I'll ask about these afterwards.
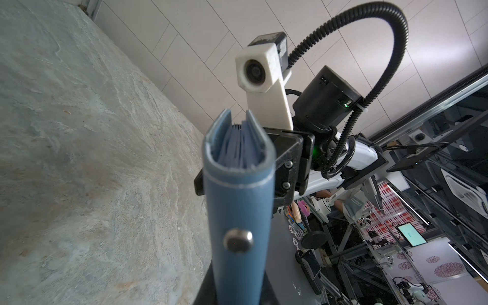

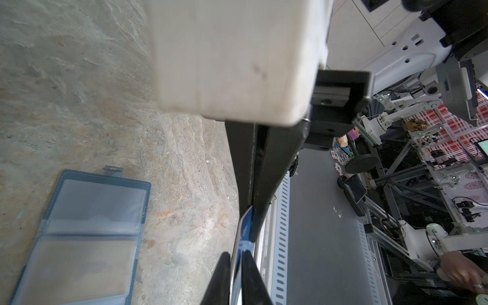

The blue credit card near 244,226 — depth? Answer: 4.4 in
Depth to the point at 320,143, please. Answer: 5.1 in
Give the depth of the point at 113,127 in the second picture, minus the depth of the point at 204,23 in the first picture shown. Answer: -11.7 in
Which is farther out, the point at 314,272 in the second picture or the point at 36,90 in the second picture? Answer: The point at 314,272 in the second picture
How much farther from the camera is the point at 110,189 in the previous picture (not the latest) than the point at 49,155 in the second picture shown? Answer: 3.5 in
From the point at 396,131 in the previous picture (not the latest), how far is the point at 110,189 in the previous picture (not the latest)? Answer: 35.0 in
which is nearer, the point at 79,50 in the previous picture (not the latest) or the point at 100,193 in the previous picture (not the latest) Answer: The point at 100,193 in the previous picture (not the latest)
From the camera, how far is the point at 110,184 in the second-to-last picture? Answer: 12.6 in
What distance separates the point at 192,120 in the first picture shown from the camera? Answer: 29.1 in
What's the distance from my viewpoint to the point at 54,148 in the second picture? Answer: 9.0 in
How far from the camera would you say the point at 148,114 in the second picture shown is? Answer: 12.8 in
